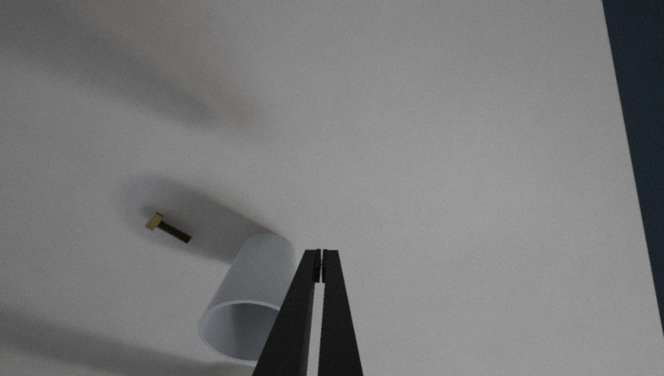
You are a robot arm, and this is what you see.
Input: Within 5 cm, is the end effector aimed at the bolt? (Y/N)
Output: N
Input: If the gripper were to line up with the surface at (128, 341), would it shift left or right?
Output: left
Input: Does the end effector need a leftward or rightward shift to align with the cup?
Output: left
Input: Which is closer to your fingertips, the surface at (629, 244) or the surface at (523, 265)?
Output: the surface at (523, 265)
Input: What distance is the cup from the camera at in cm?
Output: 19.2 cm
Input: How much farther forward along the approach axis is the bolt than the fingertips in cm?
Output: 6.5 cm
